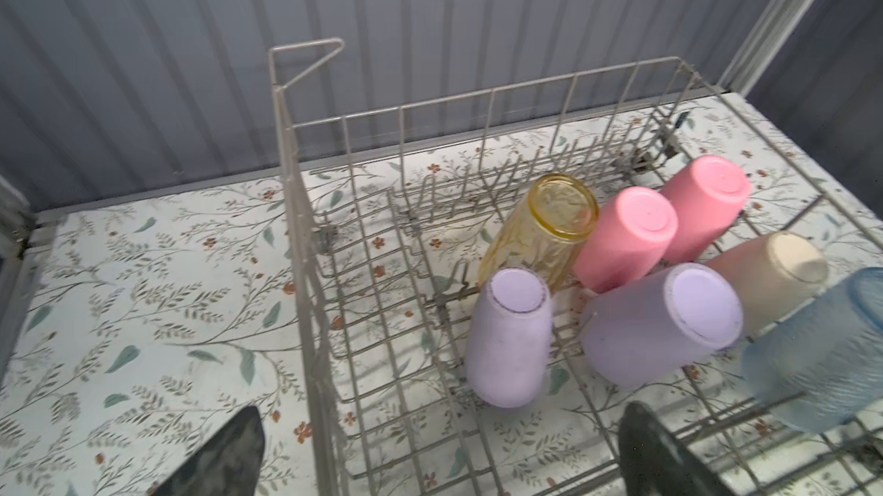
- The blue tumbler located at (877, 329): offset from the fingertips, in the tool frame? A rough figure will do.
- right by 32 cm, down by 12 cm, forward by 15 cm
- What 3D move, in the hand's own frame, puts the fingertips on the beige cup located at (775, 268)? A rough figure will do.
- right by 30 cm, down by 12 cm, forward by 22 cm
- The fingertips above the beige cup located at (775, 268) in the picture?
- no
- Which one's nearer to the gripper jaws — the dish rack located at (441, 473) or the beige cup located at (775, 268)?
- the dish rack
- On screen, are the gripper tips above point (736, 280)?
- no
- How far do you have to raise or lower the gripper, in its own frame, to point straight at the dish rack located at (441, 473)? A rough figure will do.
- down by 29 cm
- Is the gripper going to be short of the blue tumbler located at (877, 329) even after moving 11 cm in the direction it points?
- yes
